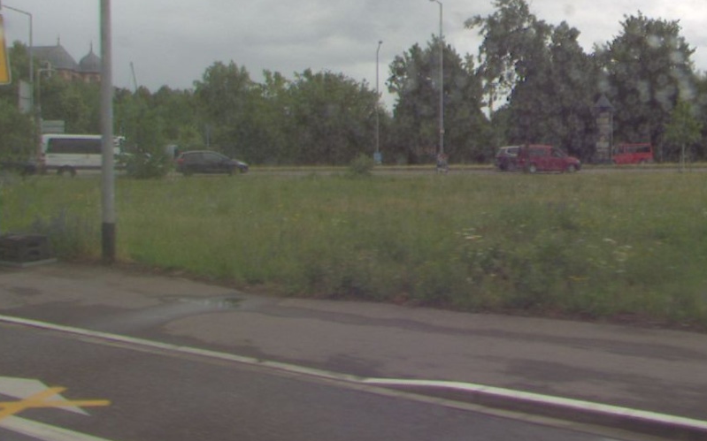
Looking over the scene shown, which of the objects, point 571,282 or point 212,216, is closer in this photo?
point 571,282

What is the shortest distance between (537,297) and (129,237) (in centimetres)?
753

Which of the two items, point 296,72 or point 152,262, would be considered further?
point 296,72

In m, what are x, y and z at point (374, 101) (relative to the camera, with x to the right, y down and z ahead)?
(2.14, -10.43, 79.71)

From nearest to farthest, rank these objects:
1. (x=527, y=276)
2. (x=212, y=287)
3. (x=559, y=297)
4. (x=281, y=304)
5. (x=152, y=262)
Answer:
(x=559, y=297)
(x=527, y=276)
(x=281, y=304)
(x=212, y=287)
(x=152, y=262)

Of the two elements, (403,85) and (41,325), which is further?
(403,85)

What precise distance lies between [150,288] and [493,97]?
39587 millimetres

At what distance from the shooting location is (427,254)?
9.34m

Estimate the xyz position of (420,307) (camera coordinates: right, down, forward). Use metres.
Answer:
(0.66, 0.79, 8.40)

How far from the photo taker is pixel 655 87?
7415cm

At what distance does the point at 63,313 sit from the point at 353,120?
233 feet

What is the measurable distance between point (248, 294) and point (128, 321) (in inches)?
61.8

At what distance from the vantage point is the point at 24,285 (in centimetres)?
1058

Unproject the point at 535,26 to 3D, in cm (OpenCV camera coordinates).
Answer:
(1071, -1102, 4982)

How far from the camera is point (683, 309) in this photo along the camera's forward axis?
7.15 meters

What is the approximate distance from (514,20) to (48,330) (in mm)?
43651

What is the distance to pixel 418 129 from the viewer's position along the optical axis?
251ft

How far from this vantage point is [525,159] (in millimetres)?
54882

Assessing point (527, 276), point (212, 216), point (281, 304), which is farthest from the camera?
point (212, 216)

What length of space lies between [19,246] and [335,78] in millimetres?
68399

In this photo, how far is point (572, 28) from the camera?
4977 cm

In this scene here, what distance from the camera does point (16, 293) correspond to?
396 inches

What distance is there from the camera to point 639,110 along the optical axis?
240ft
